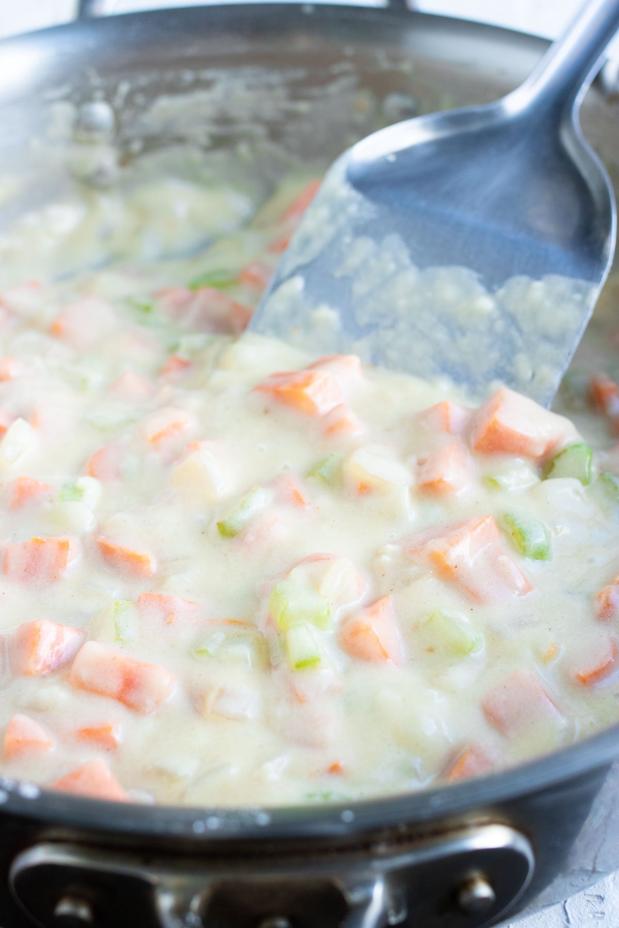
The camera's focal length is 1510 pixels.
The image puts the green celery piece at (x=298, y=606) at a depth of 23.5 cm.
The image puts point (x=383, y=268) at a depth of 30.4 cm.
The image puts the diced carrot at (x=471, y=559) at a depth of 24.4 cm.
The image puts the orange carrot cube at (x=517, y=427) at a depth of 26.5 cm.
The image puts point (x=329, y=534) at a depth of 25.2 cm.
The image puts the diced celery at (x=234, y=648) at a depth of 23.3 cm.
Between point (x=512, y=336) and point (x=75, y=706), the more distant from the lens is point (x=512, y=336).
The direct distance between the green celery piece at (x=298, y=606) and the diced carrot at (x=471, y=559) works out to 3.0 cm.
